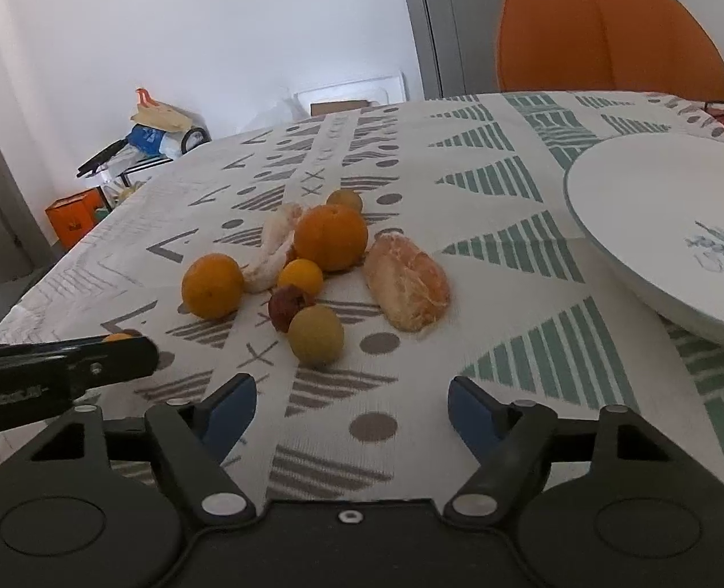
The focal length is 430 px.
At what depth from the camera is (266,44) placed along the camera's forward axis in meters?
1.538

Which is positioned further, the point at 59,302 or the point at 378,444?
the point at 59,302

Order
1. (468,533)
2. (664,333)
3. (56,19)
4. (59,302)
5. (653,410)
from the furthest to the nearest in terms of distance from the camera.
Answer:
(56,19)
(59,302)
(664,333)
(653,410)
(468,533)

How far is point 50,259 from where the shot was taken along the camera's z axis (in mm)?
2289

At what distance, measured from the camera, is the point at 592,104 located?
401mm

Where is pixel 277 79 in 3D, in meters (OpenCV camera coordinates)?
(-0.355, -0.910, 1.635)

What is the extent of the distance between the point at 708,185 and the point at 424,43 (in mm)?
1524

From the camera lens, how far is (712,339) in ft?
0.438

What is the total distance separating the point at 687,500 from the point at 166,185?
0.540 meters

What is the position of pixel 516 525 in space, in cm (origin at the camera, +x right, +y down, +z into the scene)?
(2.2, 3.3, 5.2)

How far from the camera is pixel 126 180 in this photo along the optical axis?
1911 mm

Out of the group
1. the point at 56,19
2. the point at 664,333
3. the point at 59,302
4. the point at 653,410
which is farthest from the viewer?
the point at 56,19

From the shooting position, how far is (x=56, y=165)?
203.4cm

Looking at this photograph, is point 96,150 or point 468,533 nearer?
point 468,533

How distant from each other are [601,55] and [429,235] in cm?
66.5

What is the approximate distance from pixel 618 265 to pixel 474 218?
0.401ft

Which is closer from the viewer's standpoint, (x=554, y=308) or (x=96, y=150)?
(x=554, y=308)

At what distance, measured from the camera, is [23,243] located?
87.02 inches

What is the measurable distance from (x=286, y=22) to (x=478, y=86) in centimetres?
82.2

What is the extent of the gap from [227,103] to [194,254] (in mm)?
1706

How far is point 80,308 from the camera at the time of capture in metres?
0.289

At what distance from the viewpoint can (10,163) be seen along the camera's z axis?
186.3 cm

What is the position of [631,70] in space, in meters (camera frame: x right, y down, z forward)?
(0.507, -0.410, 0.600)
